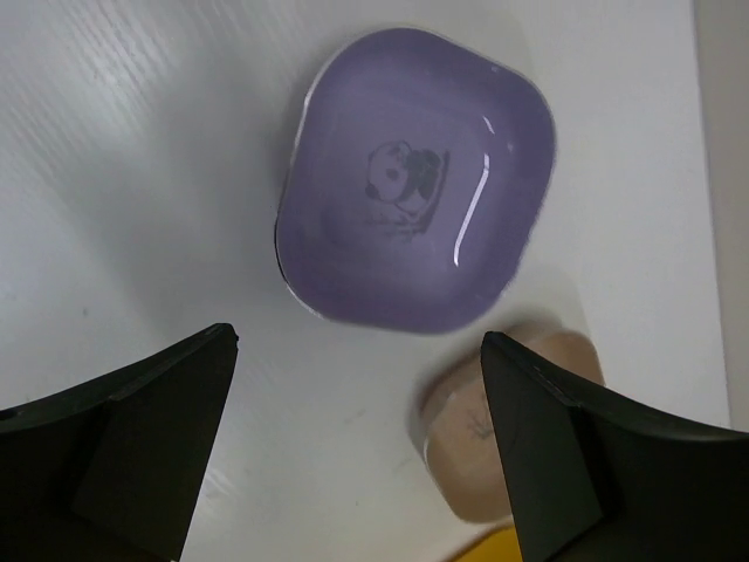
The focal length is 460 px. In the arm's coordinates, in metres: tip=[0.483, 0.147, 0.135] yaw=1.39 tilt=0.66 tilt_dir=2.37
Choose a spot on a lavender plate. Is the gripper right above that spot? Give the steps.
Lavender plate: at (416, 176)
Where the gripper would land: (282, 252)
Error right in the picture: about 0.078 m
Error up in the picture: about 0.037 m
Picture right, in the arm's axes = (cos(yaw), sin(yaw)) = (cos(1.39), sin(1.39)) = (0.180, 0.984)
Picture up, in the arm's axes = (-sin(yaw), cos(yaw)) = (-0.984, 0.180)
Move = error right * picture right + error up * picture up = 0.078 * (0.180, 0.984) + 0.037 * (-0.984, 0.180) = (-0.022, 0.083) m
Goal = tip + move = (0.483, 0.147) + (-0.022, 0.083) = (0.461, 0.230) m
Length of the move = sqrt((-0.022)^2 + 0.083^2) = 0.086 m
Lined up (within 0.02 m)? 0.086 >= 0.02, so no
